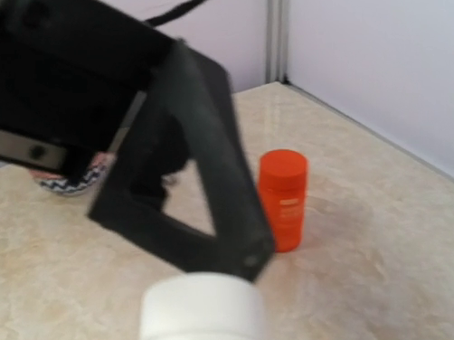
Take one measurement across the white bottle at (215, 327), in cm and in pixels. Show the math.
True size ≈ 2.6 cm
Edges: (140, 327), (265, 327)
Size in pixels = 265 - 140 = 125 px
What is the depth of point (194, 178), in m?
0.642
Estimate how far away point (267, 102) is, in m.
0.821
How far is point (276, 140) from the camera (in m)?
0.712
